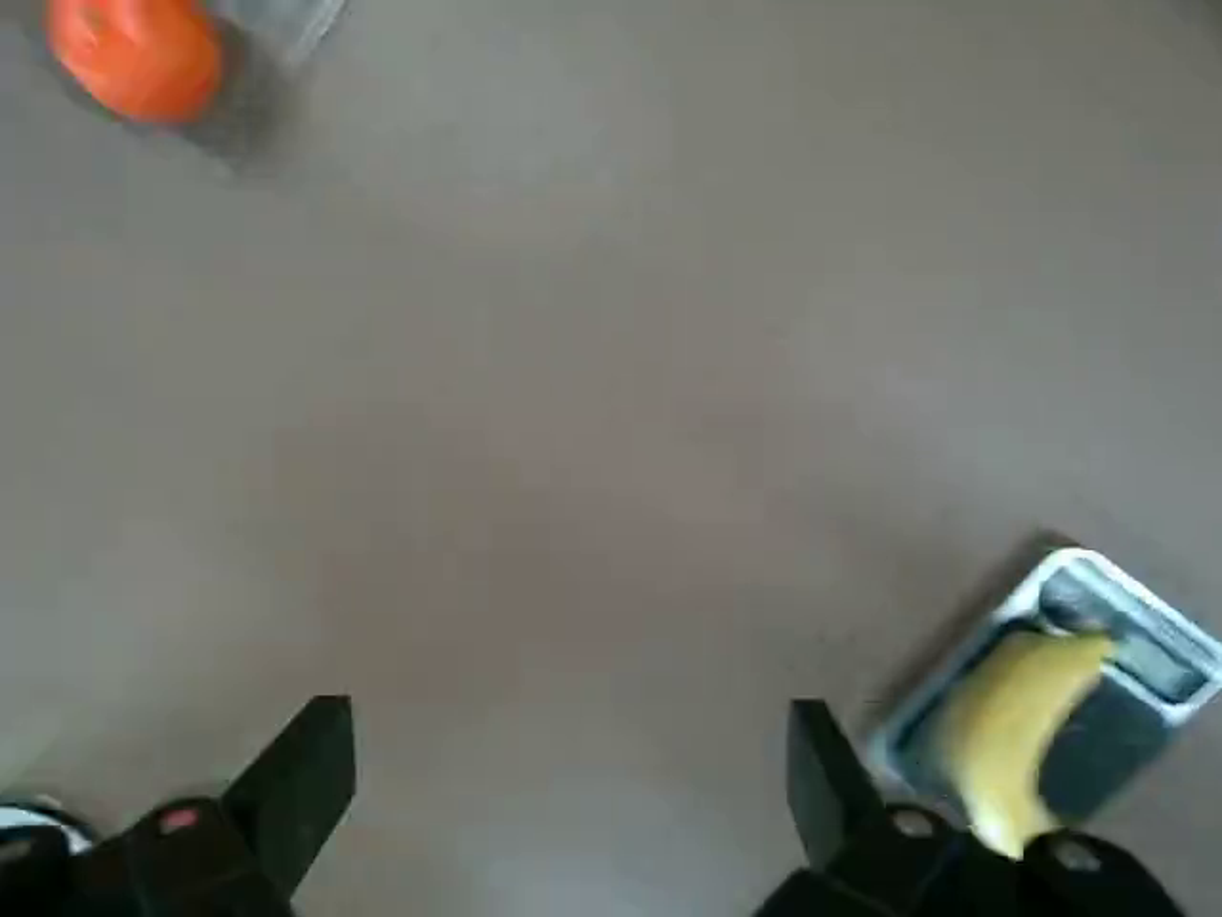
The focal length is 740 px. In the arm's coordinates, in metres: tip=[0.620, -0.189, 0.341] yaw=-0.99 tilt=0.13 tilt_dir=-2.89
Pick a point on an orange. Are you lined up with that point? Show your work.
Orange: at (132, 54)
Going straight down, the gripper lands at: (632, 414)
Error right in the picture ≈ -0.249 m
Error up in the picture ≈ 0.202 m
Picture right, in the arm's axes = (cos(yaw), sin(yaw)) = (cos(-0.99), sin(-0.99)) = (0.549, -0.836)
Picture up, in the arm's axes = (-sin(yaw), cos(yaw)) = (0.836, 0.549)
Move = error right × picture right + error up × picture up = -0.249 × (0.549, -0.836) + 0.202 × (0.836, 0.549) = (0.032, 0.319) m
New position = tip + move = (0.620, -0.189) + (0.032, 0.319) = (0.652, 0.130) m
Distance to move = √(0.032² + 0.319²) = 0.321 m
Lined up (within 0.02 m)? 0.321 ≥ 0.02, so no
